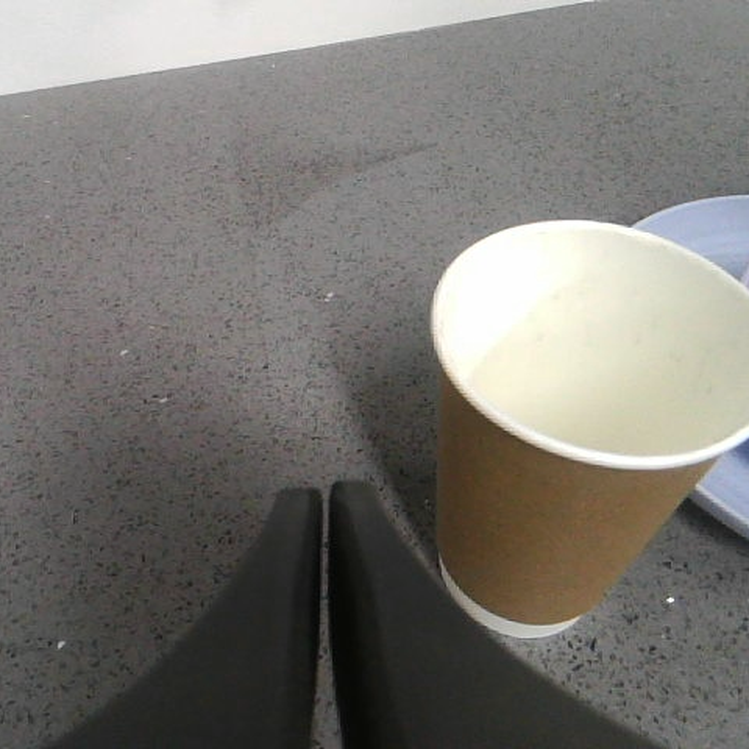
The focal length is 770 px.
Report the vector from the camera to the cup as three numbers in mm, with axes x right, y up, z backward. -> [59, -30, -181]
